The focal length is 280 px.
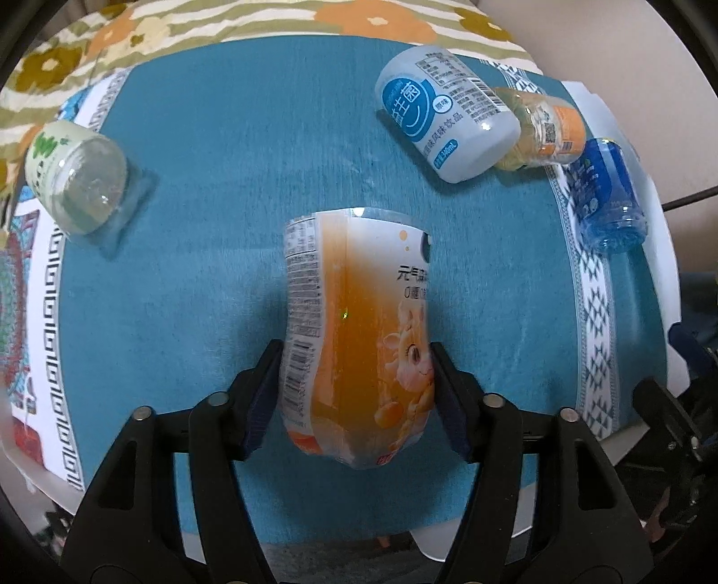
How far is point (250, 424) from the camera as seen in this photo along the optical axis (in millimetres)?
66

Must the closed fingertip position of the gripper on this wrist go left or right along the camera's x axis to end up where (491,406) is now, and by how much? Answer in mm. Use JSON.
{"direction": "right", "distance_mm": 40}

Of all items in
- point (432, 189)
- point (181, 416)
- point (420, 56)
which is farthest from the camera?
point (432, 189)

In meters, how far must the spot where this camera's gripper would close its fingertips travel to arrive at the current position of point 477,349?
0.07

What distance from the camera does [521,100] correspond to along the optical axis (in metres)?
0.12

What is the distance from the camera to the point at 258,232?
14.1 cm

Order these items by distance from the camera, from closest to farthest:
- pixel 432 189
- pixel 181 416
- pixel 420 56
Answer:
pixel 181 416, pixel 420 56, pixel 432 189

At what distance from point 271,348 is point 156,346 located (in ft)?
0.27

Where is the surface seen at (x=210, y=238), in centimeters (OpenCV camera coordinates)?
(-8.1, -2.1, 13.6)

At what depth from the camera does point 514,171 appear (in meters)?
0.18

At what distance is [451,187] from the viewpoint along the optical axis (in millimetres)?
164

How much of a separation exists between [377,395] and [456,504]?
134 mm

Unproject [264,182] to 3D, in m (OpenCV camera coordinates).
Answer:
(-0.053, -0.054, 0.147)

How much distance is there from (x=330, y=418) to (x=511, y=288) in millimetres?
139

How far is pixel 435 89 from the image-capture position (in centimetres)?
11.5

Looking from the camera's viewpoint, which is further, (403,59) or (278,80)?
(278,80)

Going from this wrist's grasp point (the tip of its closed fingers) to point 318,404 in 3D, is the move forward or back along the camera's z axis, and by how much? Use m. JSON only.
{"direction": "back", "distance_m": 0.053}

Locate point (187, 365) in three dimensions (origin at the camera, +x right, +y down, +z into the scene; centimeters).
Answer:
(-9.0, 4.8, 12.2)

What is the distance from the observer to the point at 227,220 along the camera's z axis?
0.14m

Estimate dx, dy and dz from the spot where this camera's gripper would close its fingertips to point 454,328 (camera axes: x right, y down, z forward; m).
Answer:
(0.055, -0.005, 0.016)

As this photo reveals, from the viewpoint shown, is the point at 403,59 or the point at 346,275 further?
the point at 403,59

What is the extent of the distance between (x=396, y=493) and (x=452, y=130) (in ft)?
0.65

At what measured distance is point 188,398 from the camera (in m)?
0.12

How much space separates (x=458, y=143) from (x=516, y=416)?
0.391 feet

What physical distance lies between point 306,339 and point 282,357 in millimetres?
20

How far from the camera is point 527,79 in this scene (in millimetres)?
223
